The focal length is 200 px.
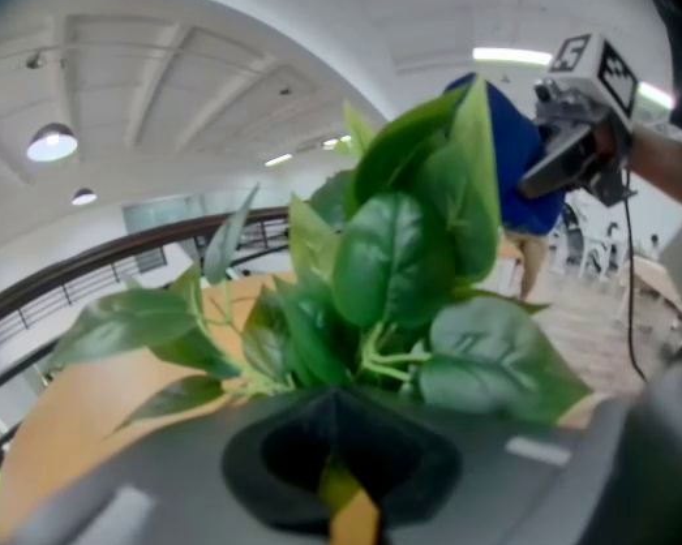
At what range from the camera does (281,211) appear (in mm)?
1115

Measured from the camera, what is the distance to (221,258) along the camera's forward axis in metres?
0.098

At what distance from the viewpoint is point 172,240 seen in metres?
0.614

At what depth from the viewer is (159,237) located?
0.570m

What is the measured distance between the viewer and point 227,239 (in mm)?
99

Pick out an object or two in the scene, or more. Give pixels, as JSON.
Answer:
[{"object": "leaves", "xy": [398, 273]}]

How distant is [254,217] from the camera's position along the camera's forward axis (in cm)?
95.4
